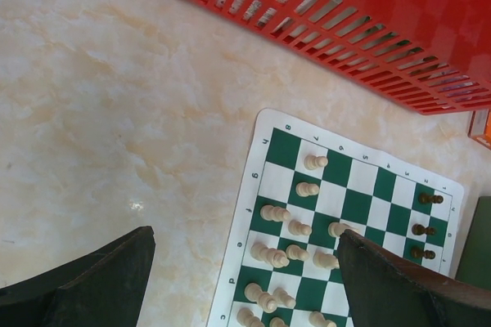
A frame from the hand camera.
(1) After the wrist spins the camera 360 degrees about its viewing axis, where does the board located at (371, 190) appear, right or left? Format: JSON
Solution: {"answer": "right"}
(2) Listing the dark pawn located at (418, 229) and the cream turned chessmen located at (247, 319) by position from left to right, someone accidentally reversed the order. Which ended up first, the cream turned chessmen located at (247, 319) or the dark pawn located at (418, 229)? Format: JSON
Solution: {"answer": "the dark pawn"}
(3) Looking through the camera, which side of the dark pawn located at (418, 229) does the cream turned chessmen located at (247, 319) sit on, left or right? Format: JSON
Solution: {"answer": "left"}
